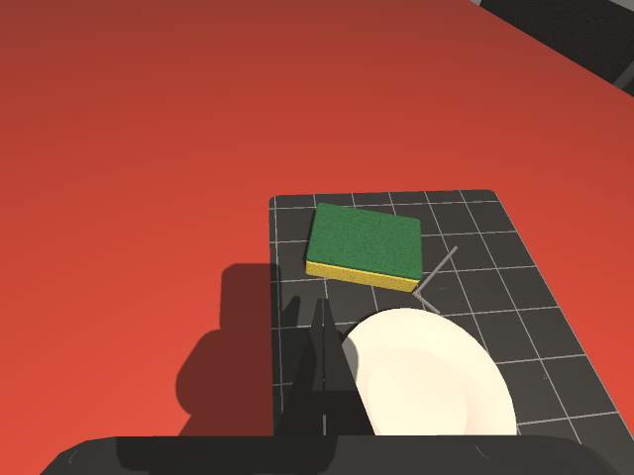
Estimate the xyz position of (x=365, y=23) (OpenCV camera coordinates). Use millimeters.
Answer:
(99, -441, 642)

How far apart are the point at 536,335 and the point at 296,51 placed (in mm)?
552

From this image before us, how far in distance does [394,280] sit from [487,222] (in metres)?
0.16

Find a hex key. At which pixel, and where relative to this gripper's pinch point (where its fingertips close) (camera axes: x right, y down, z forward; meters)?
(429, 278), offset (0.108, 0.008, 0.152)

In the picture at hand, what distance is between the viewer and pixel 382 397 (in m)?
0.24

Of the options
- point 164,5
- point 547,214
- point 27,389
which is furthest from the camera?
point 164,5

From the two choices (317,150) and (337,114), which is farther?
(337,114)

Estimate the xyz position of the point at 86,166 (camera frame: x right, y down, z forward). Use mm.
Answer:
(-270, -83, 366)

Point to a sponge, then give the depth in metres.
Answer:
(366, 247), 0.290 metres

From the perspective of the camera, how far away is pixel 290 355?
0.860 ft

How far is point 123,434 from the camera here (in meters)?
0.22

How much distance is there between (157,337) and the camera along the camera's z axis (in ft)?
0.86

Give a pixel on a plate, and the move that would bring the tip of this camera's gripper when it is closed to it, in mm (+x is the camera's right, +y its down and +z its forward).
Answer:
(426, 377), offset (87, 82, 99)

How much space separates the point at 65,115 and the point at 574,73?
0.84 meters

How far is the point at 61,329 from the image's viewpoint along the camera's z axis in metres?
0.26

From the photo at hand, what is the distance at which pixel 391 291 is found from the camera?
11.90 inches

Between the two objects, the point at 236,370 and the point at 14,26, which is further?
the point at 14,26

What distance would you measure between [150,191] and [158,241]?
73 mm

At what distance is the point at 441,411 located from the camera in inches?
9.56

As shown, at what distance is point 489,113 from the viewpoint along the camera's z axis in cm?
48.8
